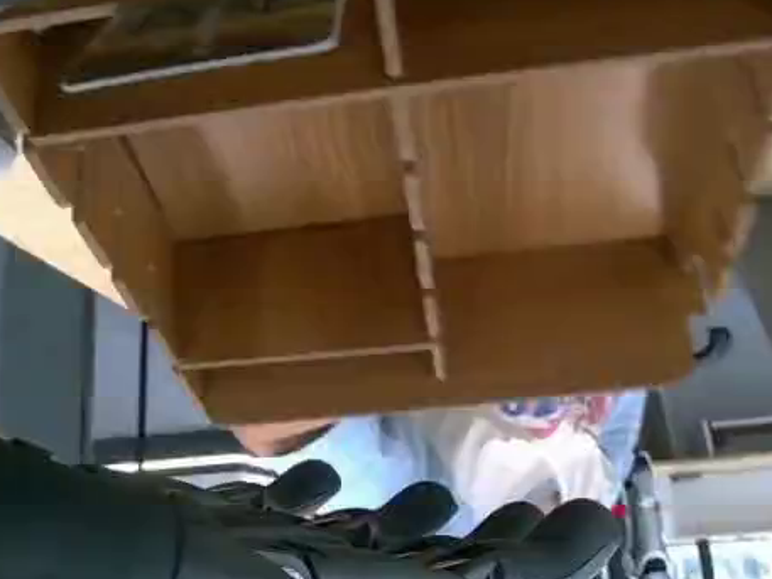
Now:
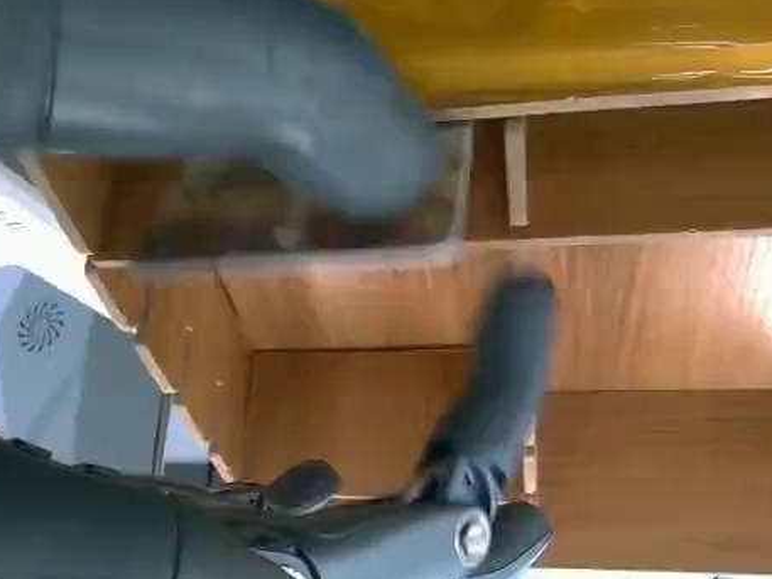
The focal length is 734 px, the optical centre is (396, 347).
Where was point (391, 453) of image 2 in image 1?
[312, 328]
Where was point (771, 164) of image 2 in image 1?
[590, 12]
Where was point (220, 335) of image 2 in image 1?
[146, 222]
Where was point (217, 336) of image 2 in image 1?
[143, 224]
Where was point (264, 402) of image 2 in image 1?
[192, 286]
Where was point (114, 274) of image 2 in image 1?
[49, 151]
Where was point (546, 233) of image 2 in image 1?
[416, 80]
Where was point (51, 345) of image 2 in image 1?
out of view
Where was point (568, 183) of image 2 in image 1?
[432, 35]
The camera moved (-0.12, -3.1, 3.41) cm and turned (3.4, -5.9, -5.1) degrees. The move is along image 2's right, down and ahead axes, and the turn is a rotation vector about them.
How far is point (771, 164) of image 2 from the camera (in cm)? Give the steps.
Same point in image 1: (590, 12)
Lens distortion: small
With the camera's turn undone = (590, 12) rotated by (-3.4, 5.9, 5.1) degrees = (695, 75)
Shift in y = 75 − 164 = -89 px
Pixels from centre = 75 − 347 = -272 px
Depth = (focal length × move down − pixels from centre × move ahead) / shift = (734 × (-3.1) − (-272) × 3.41) / (-89) = (-2275.4 − (-927.52)) / (-89) = -1347.88 / (-89) = 15.1 cm
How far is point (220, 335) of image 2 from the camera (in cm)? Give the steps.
Same point in image 1: (146, 222)
Lens distortion: small
With the camera's turn undone = (146, 222) rotated by (-3.4, 5.9, 5.1) degrees = (239, 252)
Shift in y = 252 − 335 = -83 px
Pixels from centre = 252 − 347 = -95 px
Depth = (focal length × move down − pixels from centre × move ahead) / shift = (734 × (-3.1) − (-95) × 3.41) / (-83) = (-2275.4 − (-323.95)) / (-83) = -1951.45 / (-83) = 23.5 cm
